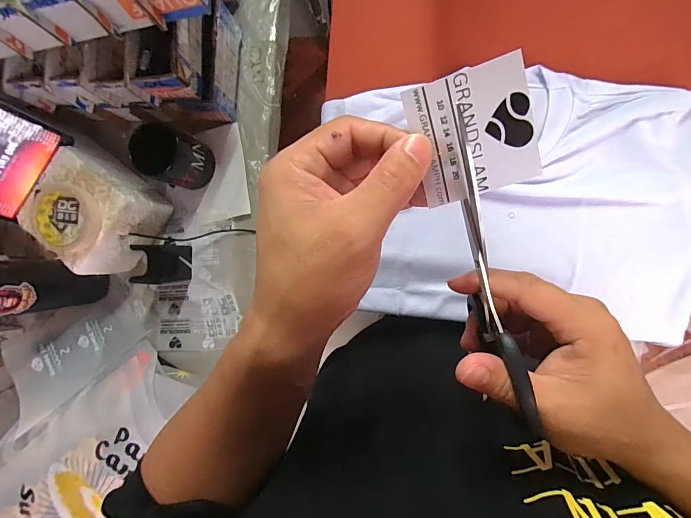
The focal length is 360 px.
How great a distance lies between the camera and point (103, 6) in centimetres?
39.8

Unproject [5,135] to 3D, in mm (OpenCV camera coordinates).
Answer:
(-474, -173, 502)

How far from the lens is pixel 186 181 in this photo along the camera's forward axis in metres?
0.555

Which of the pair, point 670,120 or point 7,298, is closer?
point 670,120

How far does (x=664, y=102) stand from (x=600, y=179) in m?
0.090

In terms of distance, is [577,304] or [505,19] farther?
[505,19]

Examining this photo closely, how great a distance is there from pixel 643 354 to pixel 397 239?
1.140 meters

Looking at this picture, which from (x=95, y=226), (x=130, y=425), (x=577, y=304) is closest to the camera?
(x=577, y=304)

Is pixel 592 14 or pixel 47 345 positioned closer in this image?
pixel 592 14

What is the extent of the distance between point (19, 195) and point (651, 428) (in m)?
0.767

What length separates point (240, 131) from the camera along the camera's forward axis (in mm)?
593

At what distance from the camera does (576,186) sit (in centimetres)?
38.3

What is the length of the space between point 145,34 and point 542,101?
1.678ft

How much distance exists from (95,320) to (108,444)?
24.4 cm

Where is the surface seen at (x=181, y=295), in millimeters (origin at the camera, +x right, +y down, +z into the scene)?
(-281, 62, 614)

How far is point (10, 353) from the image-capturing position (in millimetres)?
583

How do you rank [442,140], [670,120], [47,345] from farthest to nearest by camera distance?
1. [47,345]
2. [670,120]
3. [442,140]

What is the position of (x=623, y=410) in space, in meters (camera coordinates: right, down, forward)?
(0.147, 0.080, 0.190)

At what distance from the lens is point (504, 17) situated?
421 mm

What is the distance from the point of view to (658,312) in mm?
376

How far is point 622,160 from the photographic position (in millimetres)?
369

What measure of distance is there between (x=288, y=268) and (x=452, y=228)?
0.287 m

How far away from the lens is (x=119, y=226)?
531 millimetres
